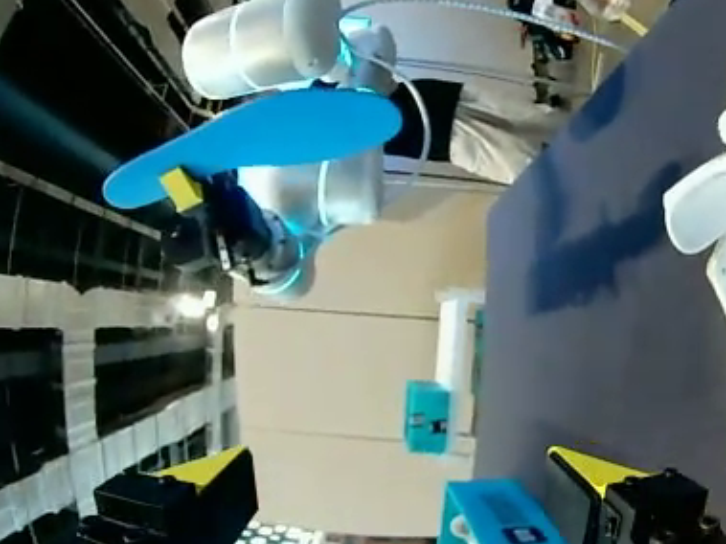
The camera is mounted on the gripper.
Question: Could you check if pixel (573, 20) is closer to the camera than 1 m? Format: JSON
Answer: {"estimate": false}

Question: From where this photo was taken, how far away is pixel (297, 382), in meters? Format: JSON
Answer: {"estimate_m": 2.36}

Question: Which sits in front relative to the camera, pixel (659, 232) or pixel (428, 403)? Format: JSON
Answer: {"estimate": "pixel (659, 232)"}

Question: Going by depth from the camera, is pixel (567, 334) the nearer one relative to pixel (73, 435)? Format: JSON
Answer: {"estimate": true}

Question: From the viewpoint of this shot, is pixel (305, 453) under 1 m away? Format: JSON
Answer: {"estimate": false}

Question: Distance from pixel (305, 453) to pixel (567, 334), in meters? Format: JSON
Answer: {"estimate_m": 2.21}

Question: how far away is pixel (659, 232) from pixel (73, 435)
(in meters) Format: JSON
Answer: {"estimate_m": 5.31}

